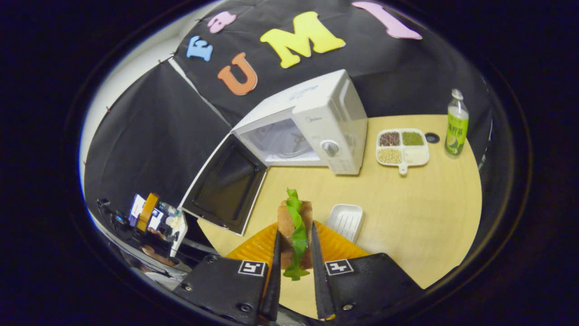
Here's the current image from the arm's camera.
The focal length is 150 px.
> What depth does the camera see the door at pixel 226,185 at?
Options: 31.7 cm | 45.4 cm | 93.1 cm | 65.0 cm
45.4 cm
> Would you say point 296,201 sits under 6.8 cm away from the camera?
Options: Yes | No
No
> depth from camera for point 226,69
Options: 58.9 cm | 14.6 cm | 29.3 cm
58.9 cm
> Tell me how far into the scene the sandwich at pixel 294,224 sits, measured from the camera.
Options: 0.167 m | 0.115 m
0.115 m
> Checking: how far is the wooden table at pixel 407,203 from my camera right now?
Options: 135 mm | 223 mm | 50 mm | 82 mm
223 mm
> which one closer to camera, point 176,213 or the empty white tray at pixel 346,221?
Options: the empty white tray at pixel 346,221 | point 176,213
the empty white tray at pixel 346,221
